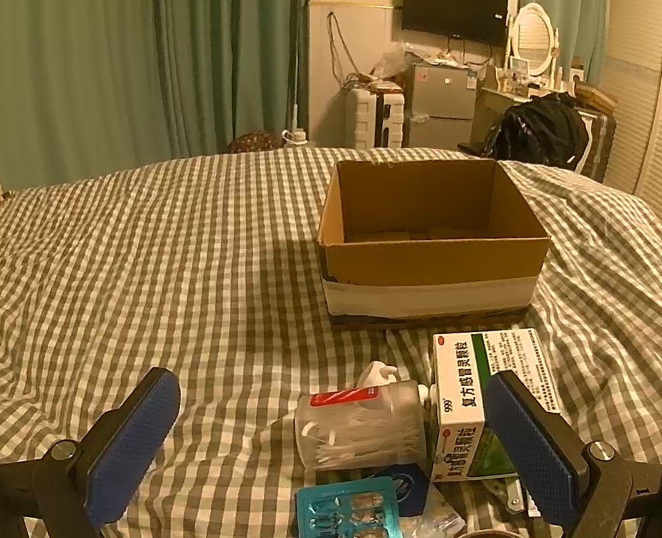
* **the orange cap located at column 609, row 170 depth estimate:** no orange cap in this image
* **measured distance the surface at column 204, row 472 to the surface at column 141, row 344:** 7.0 in
